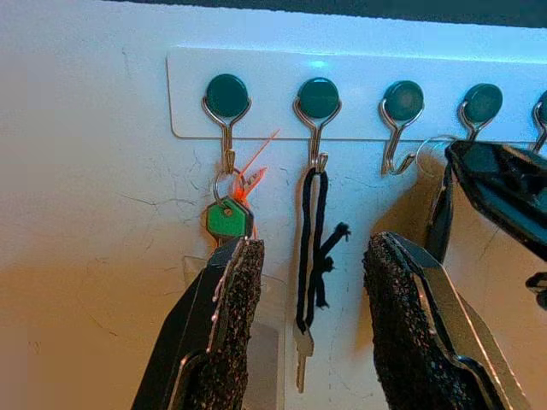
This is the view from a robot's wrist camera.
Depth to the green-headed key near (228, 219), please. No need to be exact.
Approximately 126 mm.

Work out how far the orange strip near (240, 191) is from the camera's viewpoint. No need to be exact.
Approximately 132 mm.

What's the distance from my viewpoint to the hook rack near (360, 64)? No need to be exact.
Approximately 124 mm.

